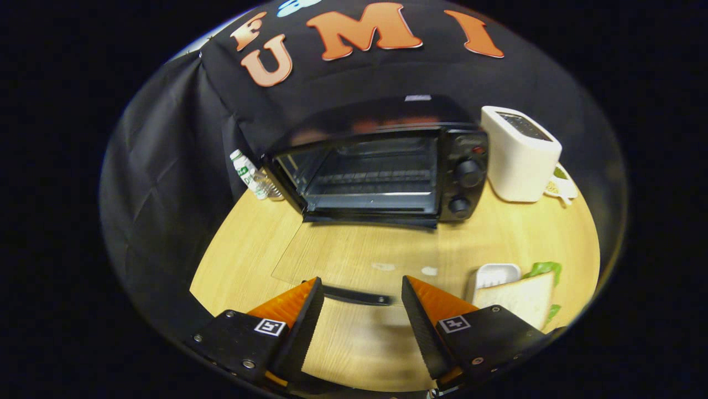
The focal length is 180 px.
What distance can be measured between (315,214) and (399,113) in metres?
0.255

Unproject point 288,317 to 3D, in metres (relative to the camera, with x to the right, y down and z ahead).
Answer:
(-0.041, 0.073, 0.080)

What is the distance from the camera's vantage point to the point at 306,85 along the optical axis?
54.0 cm

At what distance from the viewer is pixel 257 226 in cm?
43.1

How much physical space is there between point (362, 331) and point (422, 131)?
0.311 metres

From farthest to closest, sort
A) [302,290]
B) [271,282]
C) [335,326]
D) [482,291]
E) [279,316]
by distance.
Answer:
[271,282] > [335,326] > [482,291] > [302,290] > [279,316]

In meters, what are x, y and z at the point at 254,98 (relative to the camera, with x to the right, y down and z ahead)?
(-0.506, -0.598, 0.607)

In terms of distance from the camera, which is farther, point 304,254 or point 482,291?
point 304,254

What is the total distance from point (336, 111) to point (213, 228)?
0.941 m

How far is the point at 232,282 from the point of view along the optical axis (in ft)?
1.067

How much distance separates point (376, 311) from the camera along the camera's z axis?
0.732ft

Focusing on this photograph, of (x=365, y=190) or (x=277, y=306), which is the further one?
(x=365, y=190)

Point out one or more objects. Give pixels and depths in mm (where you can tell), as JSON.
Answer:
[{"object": "wire rack", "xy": [376, 177]}, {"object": "small white tray", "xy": [494, 274], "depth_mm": 187}]

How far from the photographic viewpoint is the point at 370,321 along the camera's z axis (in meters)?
0.214

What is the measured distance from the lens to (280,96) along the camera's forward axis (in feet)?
1.960

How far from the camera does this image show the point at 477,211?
0.292 metres

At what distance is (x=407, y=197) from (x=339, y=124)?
0.177 m

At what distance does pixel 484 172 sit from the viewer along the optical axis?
18.8 centimetres
